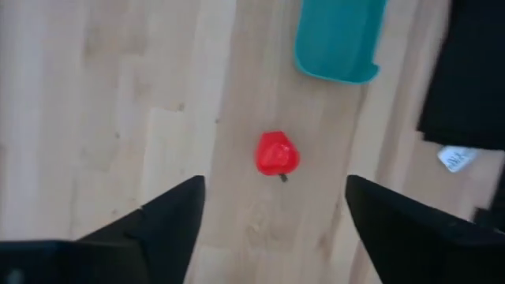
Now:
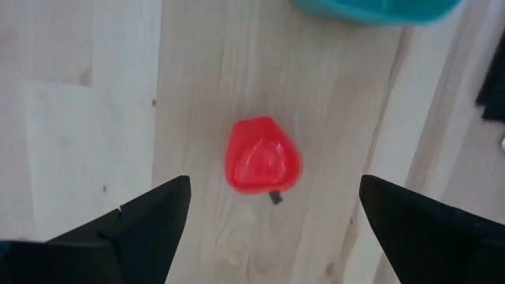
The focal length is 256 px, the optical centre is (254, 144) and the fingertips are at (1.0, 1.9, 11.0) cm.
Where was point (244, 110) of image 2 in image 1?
[268, 127]
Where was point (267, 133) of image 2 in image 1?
[280, 140]
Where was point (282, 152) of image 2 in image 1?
[287, 151]
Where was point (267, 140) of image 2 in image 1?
[279, 143]
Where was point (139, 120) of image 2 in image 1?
[207, 130]
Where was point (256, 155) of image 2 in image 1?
[272, 151]
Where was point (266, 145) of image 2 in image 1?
[278, 146]
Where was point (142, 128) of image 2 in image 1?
[208, 135]
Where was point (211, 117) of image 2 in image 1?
[248, 130]
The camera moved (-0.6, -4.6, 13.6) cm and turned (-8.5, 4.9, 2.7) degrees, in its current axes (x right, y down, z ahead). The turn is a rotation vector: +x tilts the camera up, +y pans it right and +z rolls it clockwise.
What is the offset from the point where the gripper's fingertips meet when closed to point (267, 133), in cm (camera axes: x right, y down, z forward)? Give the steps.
In image 1: (280, 140)
Lens distortion: small
Without the rotation = (280, 140) rotated by (8.5, -4.9, -2.7) degrees = (257, 101)
Disparity in y = 101 - 133 = -32 px
Pixels from centre = 101 - 144 = -43 px
Depth = (focal length × move down - pixels from centre × move ahead) / disparity = (256 × (-4.6) - (-43) × 13.6) / (-32) = (-1177.6 - (-584.8)) / (-32) = -592.8 / (-32) = 18.5 cm
Right of the camera = (x - centre x) × depth / focal length = (267 - 254) × 18.5 / 256 = 0.9 cm
Down from the camera = (y - centre y) × depth / focal length = (133 - 144) × 18.5 / 256 = -0.8 cm
Offset = (right, down, depth) - fingertips = (0.9, -0.8, 18.5) - (1.0, 1.9, 11.0) = (-0.1, -2.7, 7.5) cm
If I closed now, would that point be between the fingertips? no
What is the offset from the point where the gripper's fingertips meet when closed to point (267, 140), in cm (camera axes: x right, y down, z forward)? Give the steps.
In image 1: (279, 143)
Lens distortion: small
Without the rotation = (279, 143) rotated by (8.5, -4.9, -2.7) degrees = (256, 104)
Disparity in y = 104 - 140 = -36 px
Pixels from centre = 104 - 144 = -40 px
Depth = (focal length × move down - pixels from centre × move ahead) / disparity = (256 × (-4.6) - (-40) × 13.6) / (-36) = (-1177.6 - (-544)) / (-36) = -633.6 / (-36) = 17.6 cm
Right of the camera = (x - centre x) × depth / focal length = (267 - 254) × 17.6 / 256 = 0.9 cm
Down from the camera = (y - centre y) × depth / focal length = (140 - 144) × 17.6 / 256 = -0.3 cm
Offset = (right, down, depth) - fingertips = (0.9, -0.3, 17.6) - (1.0, 1.9, 11.0) = (-0.1, -2.2, 6.6) cm
If I closed now, would that point be between the fingertips? no
